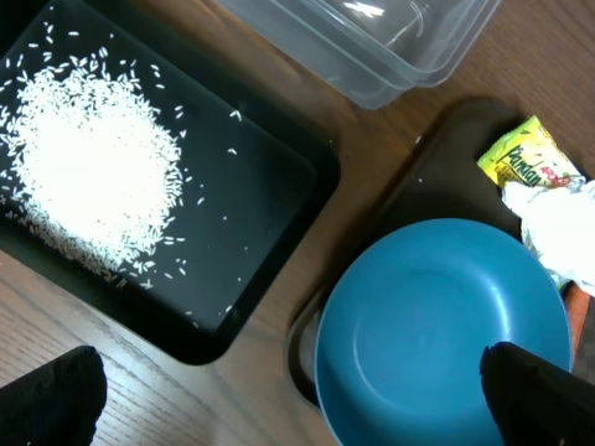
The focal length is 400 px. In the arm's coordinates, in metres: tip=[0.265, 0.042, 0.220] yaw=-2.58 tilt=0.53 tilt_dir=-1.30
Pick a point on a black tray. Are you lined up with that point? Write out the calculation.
Black tray: at (267, 186)
Spot straight below the gripper: (241, 278)
Gap right in the image ≈ 0.019 m
Gap up in the image ≈ 0.074 m
Image right, in the arm's axes = (cos(yaw), sin(yaw)) = (cos(-2.58), sin(-2.58)) = (-0.846, -0.533)
Image up, in the arm's axes = (-sin(yaw), cos(yaw)) = (0.533, -0.846)
Move = gap right × image right + gap up × image up = 0.019 × (-0.846, -0.533) + 0.074 × (0.533, -0.846) = (0.023, -0.073) m
Goal = tip + move = (0.265, 0.042) + (0.023, -0.073) = (0.288, -0.031) m
Length of the move = √(0.023² + (-0.073)²) = 0.077 m
Lined up (within 0.02 m)? 0.077 ≥ 0.02, so no
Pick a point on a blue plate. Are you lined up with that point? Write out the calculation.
Blue plate: at (445, 291)
Spot straight below the gripper: (241, 278)
Gap right in the image ≈ 0.171 m
Gap up in the image ≈ -0.011 m
Image right, in the arm's axes = (cos(yaw), sin(yaw)) = (cos(-2.58), sin(-2.58)) = (-0.846, -0.533)
Image up, in the arm's axes = (-sin(yaw), cos(yaw)) = (0.533, -0.846)
Move = gap right × image right + gap up × image up = 0.171 × (-0.846, -0.533) + (-0.011) × (0.533, -0.846) = (-0.151, -0.082) m
Goal = tip + move = (0.265, 0.042) + (-0.151, -0.082) = (0.114, -0.040) m
Length of the move = √((-0.151)² + (-0.082)²) = 0.172 m
Lined up (within 0.02 m)? 0.172 ≥ 0.02, so no
